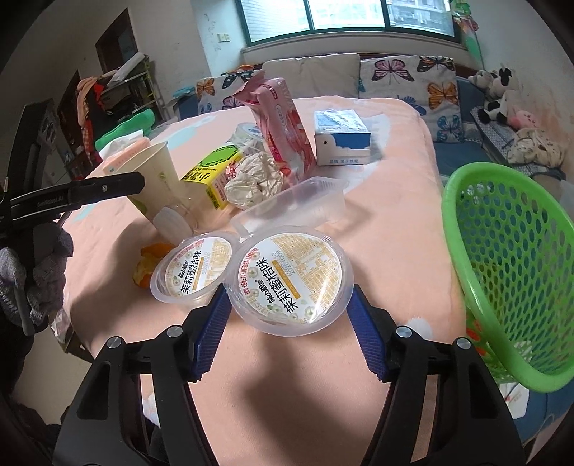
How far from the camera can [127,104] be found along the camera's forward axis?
1.26m

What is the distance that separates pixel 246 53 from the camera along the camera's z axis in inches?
62.66

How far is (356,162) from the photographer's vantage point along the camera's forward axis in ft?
0.79

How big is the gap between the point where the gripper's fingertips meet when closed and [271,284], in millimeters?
22

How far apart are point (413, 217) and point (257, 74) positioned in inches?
7.33

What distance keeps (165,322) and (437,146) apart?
1.18 m

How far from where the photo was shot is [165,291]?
0.13m

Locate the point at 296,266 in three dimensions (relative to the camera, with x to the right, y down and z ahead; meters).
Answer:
(0.004, 0.019, 0.119)

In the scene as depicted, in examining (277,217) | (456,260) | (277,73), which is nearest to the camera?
(456,260)

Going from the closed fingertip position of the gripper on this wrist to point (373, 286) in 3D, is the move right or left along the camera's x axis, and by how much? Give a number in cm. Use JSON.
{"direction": "right", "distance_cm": 5.5}

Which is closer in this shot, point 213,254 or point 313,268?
point 313,268

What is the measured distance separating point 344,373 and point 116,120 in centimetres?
202.1

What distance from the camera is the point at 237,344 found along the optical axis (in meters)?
0.12

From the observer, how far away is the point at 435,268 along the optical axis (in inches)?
5.16

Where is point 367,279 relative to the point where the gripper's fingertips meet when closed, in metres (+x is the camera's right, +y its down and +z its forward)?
(0.052, -0.004, 0.011)

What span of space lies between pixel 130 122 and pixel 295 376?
840mm

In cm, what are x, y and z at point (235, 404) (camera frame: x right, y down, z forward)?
(-3.0, 10.1, 9.6)

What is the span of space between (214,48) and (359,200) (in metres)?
1.94

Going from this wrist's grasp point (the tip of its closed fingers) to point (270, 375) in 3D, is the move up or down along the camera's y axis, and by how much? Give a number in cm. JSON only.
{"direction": "down", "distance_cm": 4.7}

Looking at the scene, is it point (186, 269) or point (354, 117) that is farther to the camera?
point (354, 117)

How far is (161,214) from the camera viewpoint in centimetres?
18.0

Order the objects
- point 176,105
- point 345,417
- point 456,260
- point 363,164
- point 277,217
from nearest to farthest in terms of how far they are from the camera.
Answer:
point 345,417
point 456,260
point 277,217
point 363,164
point 176,105

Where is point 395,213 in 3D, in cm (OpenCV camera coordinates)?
(9.3, -1.5, 17.7)

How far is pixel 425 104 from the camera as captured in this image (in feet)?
2.63

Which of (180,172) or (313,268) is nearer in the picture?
(313,268)

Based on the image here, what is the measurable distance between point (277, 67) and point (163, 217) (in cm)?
125.5

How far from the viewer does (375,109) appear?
1.287 ft
